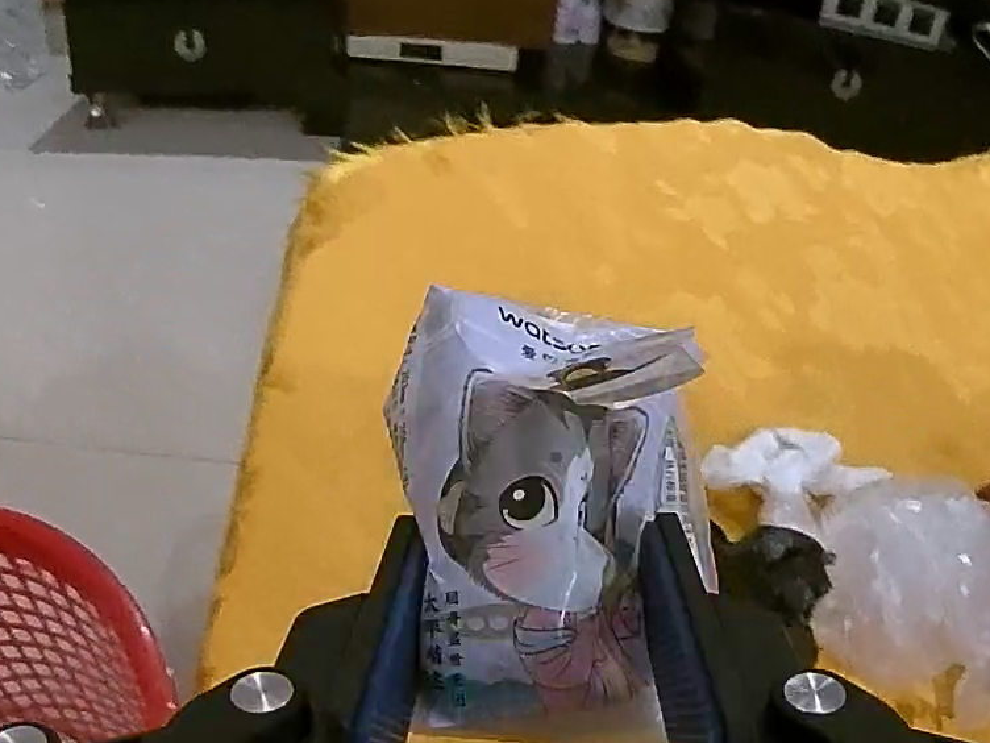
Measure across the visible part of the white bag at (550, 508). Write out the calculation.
Physical span: about 6.5 cm
Opposite edges: (538, 309), (564, 739)
Span in pixels = sqrt((564 - 538)^2 + (739 - 309)^2) = 431 px
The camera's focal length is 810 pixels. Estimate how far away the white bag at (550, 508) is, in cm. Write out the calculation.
Depth = focal length * physical span / span in pixels = 810 * 6.5 / 431 = 12.2 cm
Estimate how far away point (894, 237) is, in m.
0.516
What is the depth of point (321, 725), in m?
0.075
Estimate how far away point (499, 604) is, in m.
0.102
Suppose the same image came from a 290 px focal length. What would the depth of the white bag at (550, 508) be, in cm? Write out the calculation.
Depth = focal length * physical span / span in pixels = 290 * 6.5 / 431 = 4.4 cm
